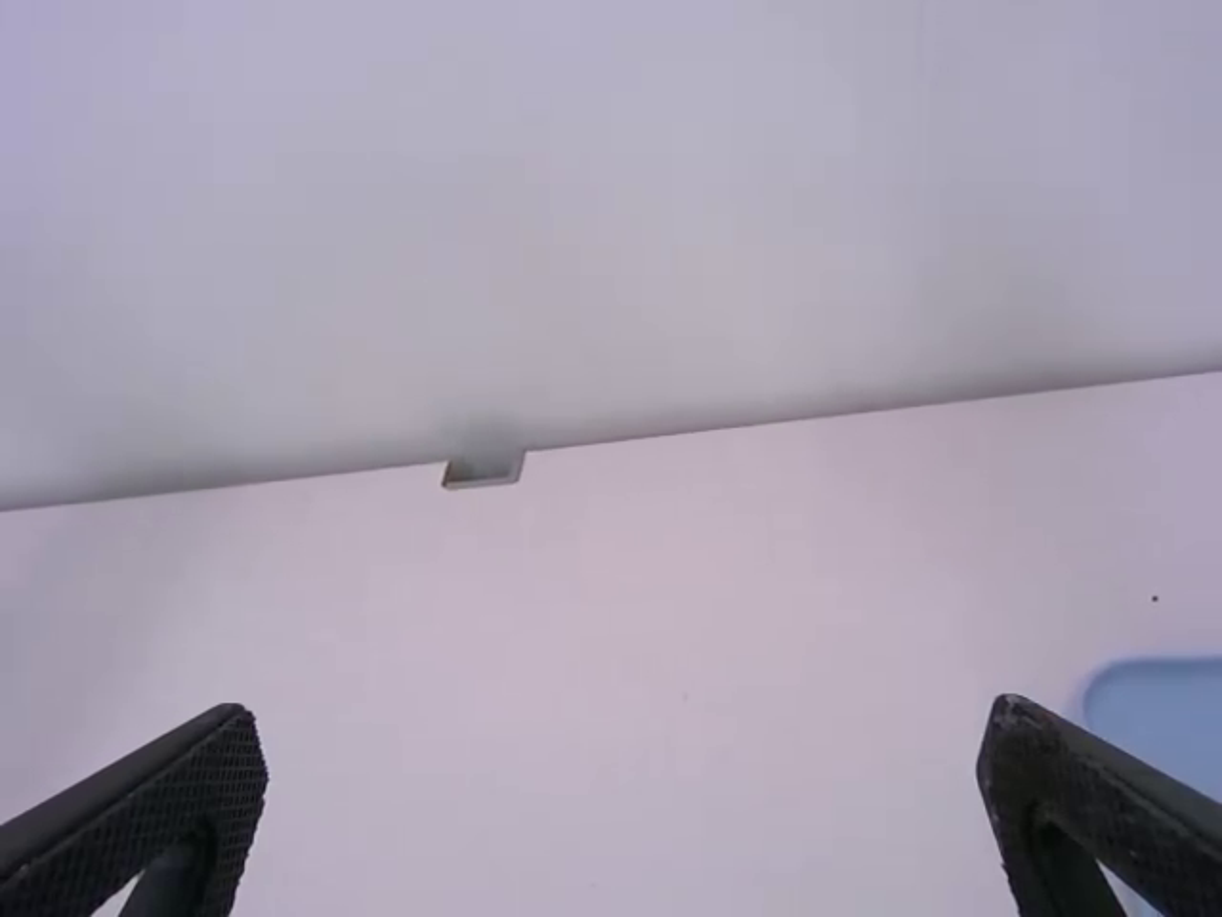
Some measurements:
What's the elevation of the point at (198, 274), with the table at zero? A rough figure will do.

18 centimetres

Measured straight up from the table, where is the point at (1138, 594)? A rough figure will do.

0 centimetres

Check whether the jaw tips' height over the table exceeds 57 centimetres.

no

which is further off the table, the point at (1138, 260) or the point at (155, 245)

the point at (155, 245)

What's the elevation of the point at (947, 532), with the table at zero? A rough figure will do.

0 centimetres

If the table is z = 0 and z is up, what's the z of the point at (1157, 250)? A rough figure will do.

8 centimetres

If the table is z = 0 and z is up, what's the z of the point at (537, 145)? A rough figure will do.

22 centimetres

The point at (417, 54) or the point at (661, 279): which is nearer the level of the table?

the point at (661, 279)

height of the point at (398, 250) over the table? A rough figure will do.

17 centimetres

